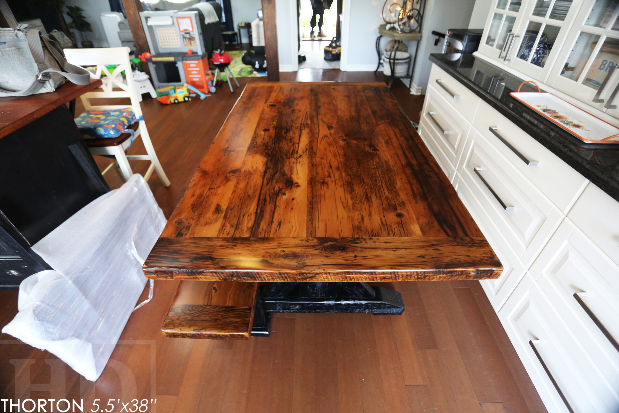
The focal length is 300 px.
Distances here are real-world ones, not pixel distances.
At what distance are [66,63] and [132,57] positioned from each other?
14.2 ft

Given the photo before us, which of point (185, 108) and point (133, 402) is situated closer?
point (133, 402)

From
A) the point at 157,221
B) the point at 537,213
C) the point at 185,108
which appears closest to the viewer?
the point at 537,213

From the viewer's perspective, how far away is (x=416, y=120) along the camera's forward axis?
11.2 feet

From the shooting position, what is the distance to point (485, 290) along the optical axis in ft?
5.19

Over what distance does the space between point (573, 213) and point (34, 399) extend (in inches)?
83.3

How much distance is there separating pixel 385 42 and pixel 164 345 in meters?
4.99

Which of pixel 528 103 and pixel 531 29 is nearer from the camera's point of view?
pixel 528 103

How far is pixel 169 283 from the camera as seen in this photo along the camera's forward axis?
1.66 m

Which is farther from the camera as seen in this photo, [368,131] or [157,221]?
[157,221]

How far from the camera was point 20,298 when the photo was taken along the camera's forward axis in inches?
41.2

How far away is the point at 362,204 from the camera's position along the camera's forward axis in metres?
0.98

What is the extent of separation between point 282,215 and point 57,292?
0.89m

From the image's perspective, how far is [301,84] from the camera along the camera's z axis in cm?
203

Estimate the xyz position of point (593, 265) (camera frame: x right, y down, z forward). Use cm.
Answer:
(86, 18, 92)

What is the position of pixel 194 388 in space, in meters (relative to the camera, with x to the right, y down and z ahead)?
(-0.47, 0.74, 1.23)

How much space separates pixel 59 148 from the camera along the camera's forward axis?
1.39 meters

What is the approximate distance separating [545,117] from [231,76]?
430cm

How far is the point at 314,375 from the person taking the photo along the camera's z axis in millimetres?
1266

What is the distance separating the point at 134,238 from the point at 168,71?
350 centimetres

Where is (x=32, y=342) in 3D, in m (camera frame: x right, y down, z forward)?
(-0.94, 0.46, 1.03)

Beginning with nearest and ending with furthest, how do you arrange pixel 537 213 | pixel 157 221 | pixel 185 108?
pixel 537 213 → pixel 157 221 → pixel 185 108

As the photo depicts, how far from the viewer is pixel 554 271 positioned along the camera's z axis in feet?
3.58
